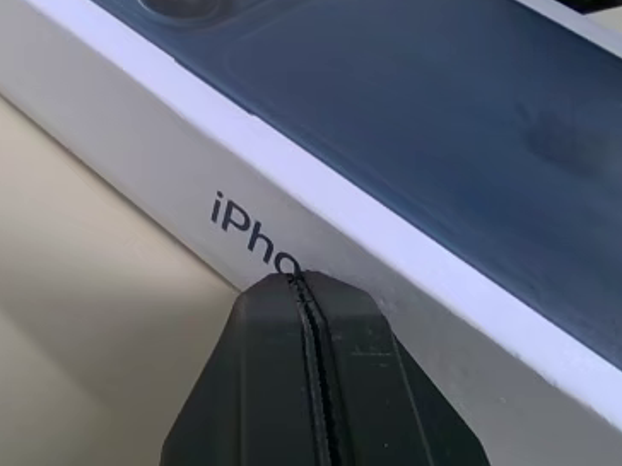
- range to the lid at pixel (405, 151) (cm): 10.4
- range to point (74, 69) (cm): 10.6
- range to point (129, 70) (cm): 9.9
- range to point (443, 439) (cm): 6.7
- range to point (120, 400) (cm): 9.2
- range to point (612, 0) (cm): 16.5
